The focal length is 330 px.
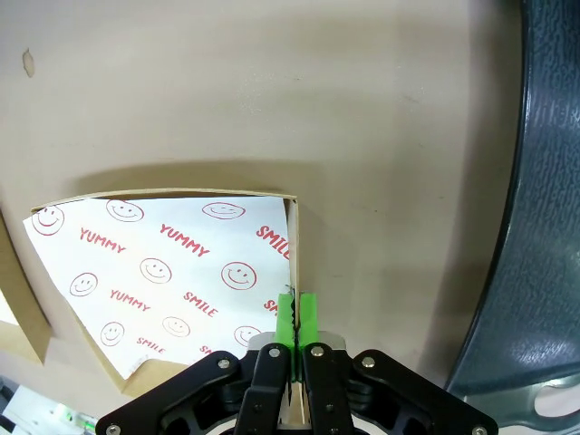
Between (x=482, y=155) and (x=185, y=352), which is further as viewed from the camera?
(x=185, y=352)

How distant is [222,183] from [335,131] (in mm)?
53

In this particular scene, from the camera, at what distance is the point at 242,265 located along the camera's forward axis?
0.147 m

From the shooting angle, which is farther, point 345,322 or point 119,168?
point 345,322

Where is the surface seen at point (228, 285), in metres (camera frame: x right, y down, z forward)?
(-0.030, 0.029, 0.153)

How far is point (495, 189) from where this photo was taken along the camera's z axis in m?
0.126

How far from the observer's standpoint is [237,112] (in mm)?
125

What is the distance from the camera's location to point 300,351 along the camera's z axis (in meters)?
0.108

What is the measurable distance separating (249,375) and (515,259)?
0.432 feet

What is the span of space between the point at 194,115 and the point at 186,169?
2.5cm

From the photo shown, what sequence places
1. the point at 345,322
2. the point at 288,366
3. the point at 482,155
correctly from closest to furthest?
1. the point at 288,366
2. the point at 482,155
3. the point at 345,322

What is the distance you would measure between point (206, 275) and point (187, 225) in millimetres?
28

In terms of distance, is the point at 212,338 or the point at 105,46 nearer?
the point at 105,46

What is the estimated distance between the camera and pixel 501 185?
0.124 meters

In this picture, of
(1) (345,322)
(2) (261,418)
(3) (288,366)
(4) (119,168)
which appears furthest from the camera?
(1) (345,322)

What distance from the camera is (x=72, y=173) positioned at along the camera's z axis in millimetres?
145

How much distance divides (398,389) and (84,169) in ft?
0.550

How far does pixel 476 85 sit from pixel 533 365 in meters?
0.190

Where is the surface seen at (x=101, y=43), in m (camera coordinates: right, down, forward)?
(-0.085, -0.082, 0.114)

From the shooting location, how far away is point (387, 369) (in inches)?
3.58

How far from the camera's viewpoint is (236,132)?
0.129 metres

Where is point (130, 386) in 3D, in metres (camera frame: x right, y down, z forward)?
(-0.110, 0.111, 0.187)

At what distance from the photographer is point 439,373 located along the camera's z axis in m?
0.181
